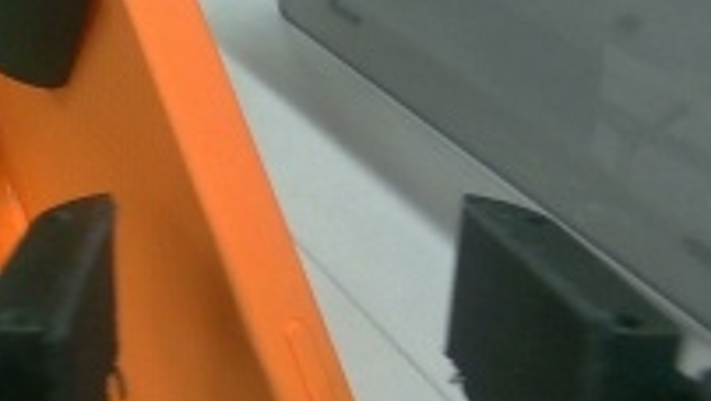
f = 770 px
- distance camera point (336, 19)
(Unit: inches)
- 11.1 inches.
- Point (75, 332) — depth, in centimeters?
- 6.8 centimeters.
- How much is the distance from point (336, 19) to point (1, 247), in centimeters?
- 16.7 centimeters.
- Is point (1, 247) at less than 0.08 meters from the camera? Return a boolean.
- False
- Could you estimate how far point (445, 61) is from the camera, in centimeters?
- 24.0 centimeters.
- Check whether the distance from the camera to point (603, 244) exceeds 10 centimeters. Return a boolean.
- True
